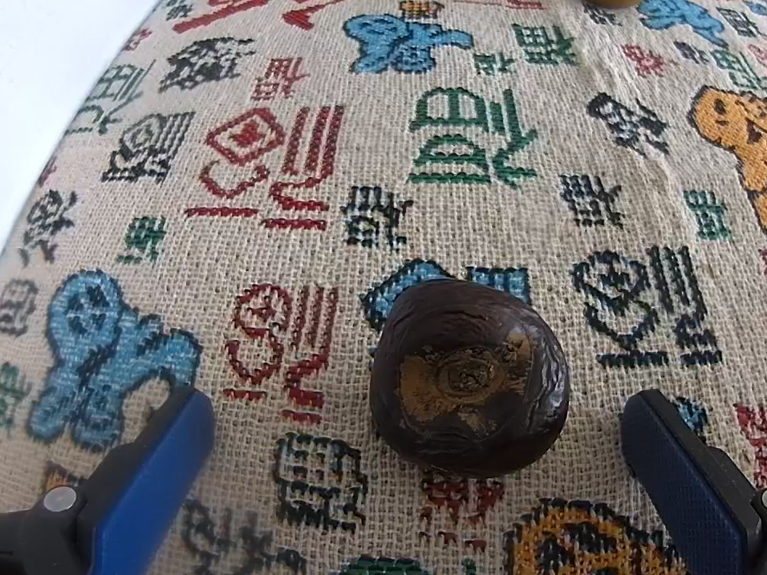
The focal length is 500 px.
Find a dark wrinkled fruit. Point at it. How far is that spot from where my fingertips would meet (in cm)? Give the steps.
Where the fingertips would meet: pixel (411, 383), depth: about 13.1 cm
Dark wrinkled fruit: pixel (469, 380), depth: about 8.8 cm
Forward = object depth - fingertip depth = 8.8 - 13.1 = -4.3 cm
Right of the fingertips: about 1.1 cm
Down from the fingertips: about -1.2 cm
Total distance = sqrt(forward^2 + right^2 + down^2) = sqrt((-4.3)^2 + 1.1^2 + (-1.2)^2) = 4.6 cm
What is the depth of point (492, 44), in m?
0.20
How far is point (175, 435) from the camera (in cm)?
8.7
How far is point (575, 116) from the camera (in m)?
0.17
